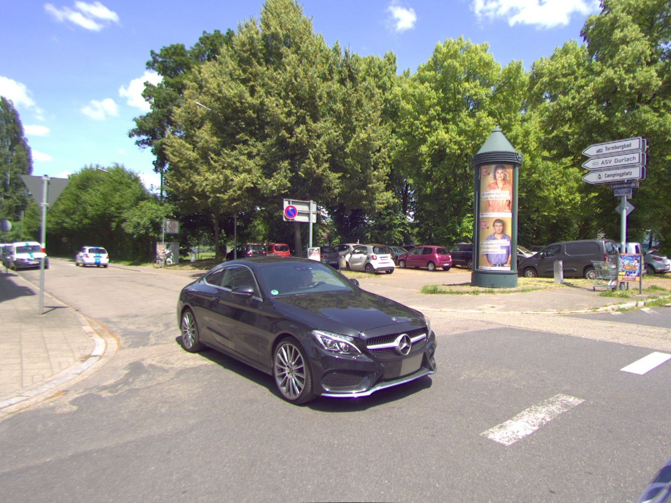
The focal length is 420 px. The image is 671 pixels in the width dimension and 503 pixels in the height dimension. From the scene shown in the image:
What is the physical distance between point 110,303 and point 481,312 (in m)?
9.61

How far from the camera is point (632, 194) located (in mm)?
21392

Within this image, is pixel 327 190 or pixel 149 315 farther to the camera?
pixel 327 190

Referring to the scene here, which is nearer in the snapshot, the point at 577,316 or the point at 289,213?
the point at 577,316

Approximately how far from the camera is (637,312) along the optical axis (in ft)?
32.0

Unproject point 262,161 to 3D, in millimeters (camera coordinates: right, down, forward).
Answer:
(-3511, -4187, 20174)

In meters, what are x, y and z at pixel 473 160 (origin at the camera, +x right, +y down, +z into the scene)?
(4.80, -3.06, 14.27)

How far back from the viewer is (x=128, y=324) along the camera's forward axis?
8607 mm

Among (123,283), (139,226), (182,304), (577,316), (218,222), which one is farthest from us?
(218,222)

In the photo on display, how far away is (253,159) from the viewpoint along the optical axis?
20.3 m

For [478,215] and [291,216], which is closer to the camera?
[478,215]

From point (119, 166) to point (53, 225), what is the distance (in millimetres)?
23944

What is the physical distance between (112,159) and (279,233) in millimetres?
19369

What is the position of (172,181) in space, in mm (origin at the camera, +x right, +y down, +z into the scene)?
(-11084, -4612, 28905)

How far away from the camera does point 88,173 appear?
43.3m

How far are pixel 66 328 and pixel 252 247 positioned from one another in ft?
85.1

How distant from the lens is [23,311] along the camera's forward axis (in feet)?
30.1

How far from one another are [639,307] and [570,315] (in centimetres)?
217

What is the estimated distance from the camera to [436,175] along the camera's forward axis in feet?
94.5

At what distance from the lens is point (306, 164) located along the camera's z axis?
1965cm

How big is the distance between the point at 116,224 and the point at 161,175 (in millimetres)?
9919

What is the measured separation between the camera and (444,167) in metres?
28.7

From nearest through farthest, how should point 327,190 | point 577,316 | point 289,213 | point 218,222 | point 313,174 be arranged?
1. point 577,316
2. point 289,213
3. point 313,174
4. point 327,190
5. point 218,222
